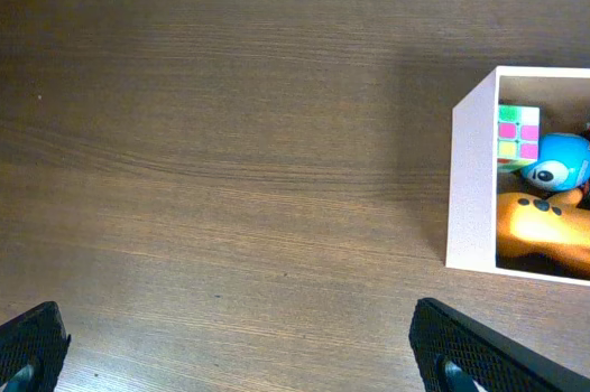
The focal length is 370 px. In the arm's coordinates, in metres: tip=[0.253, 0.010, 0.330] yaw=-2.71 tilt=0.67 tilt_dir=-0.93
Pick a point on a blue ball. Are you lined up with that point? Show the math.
Blue ball: pixel (563, 167)
Spot straight below the gripper: (288, 276)
Gap right in the picture ≈ 0.269 m
Gap up in the picture ≈ 0.110 m
Picture right, in the arm's axes = (cos(yaw), sin(yaw)) = (cos(-2.71), sin(-2.71)) = (-0.908, -0.418)
Picture up, in the arm's axes = (-sin(yaw), cos(yaw)) = (0.418, -0.908)
Move = gap right * picture right + gap up * picture up = 0.269 * (-0.908, -0.418) + 0.110 * (0.418, -0.908) = (-0.198, -0.212) m
Goal = tip + move = (0.253, 0.010) + (-0.198, -0.212) = (0.055, -0.202) m
Length of the move = sqrt((-0.198)^2 + (-0.212)^2) = 0.290 m
Lined up (within 0.02 m)? 0.290 >= 0.02, so no
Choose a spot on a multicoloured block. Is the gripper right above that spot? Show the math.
Multicoloured block: pixel (518, 118)
Spot straight below the gripper: (288, 276)
Gap right in the picture ≈ 0.234 m
Gap up in the picture ≈ 0.161 m
Picture right, in the arm's axes = (cos(yaw), sin(yaw)) = (cos(-2.71), sin(-2.71)) = (-0.908, -0.418)
Picture up, in the arm's axes = (-sin(yaw), cos(yaw)) = (0.418, -0.908)
Move = gap right * picture right + gap up * picture up = 0.234 * (-0.908, -0.418) + 0.161 * (0.418, -0.908) = (-0.145, -0.244) m
Goal = tip + move = (0.253, 0.010) + (-0.145, -0.244) = (0.108, -0.234) m
Length of the move = sqrt((-0.145)^2 + (-0.244)^2) = 0.284 m
Lined up (within 0.02 m)? 0.284 >= 0.02, so no
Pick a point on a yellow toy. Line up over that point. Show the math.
Yellow toy: pixel (544, 227)
Spot straight below the gripper: (288, 276)
Gap right in the picture ≈ 0.237 m
Gap up in the picture ≈ 0.049 m
Picture right, in the arm's axes = (cos(yaw), sin(yaw)) = (cos(-2.71), sin(-2.71)) = (-0.908, -0.418)
Picture up, in the arm's axes = (-sin(yaw), cos(yaw)) = (0.418, -0.908)
Move = gap right * picture right + gap up * picture up = 0.237 * (-0.908, -0.418) + 0.049 * (0.418, -0.908) = (-0.195, -0.144) m
Goal = tip + move = (0.253, 0.010) + (-0.195, -0.144) = (0.058, -0.134) m
Length of the move = sqrt((-0.195)^2 + (-0.144)^2) = 0.242 m
Lined up before the move (within 0.02 m)? 0.242 >= 0.02, so no
